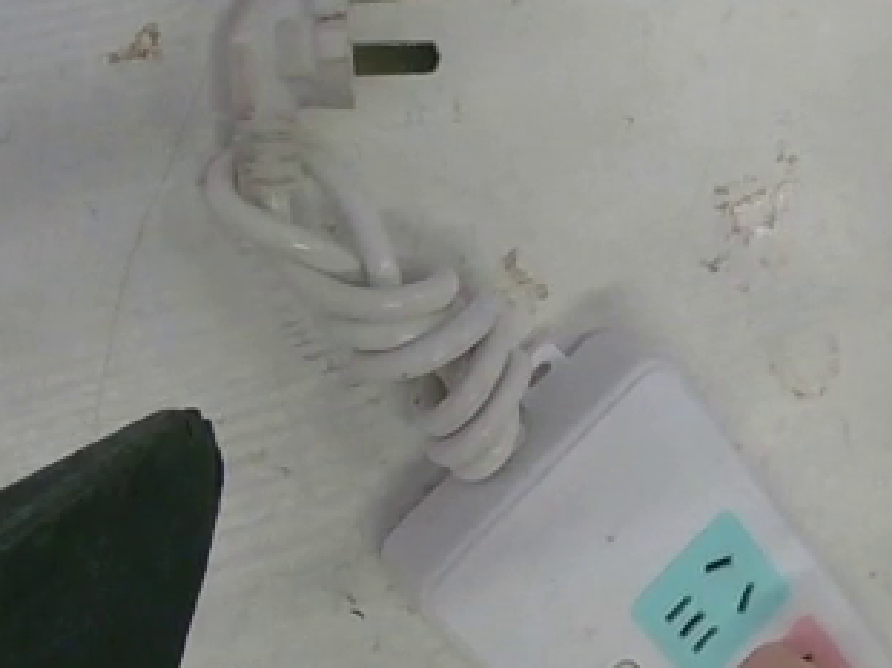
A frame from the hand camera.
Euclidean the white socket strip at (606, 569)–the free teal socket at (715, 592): 3.3 centimetres
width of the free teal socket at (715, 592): 3.3 centimetres
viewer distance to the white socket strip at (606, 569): 28.3 centimetres
